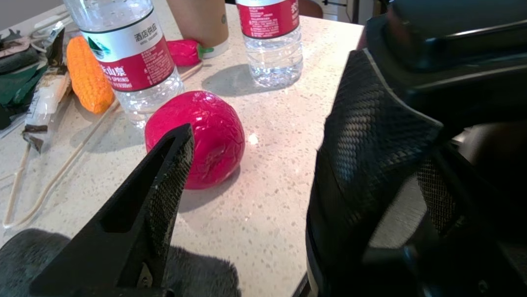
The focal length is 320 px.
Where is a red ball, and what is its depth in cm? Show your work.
Pixel: (197, 107)
Endpoints: (164, 104), (232, 171)
Apparent size = sqrt((232 - 164)^2 + (171 - 104)^2) = 95 px
Real size ≈ 7.5 cm
Distance = focal length * real size / apparent size = 320 * 7.5 / 95 = 25.3 cm
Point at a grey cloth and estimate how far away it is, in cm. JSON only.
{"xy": [199, 277], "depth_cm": 19.3}
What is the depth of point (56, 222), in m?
0.27
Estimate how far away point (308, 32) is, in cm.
46.3
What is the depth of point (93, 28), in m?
0.24
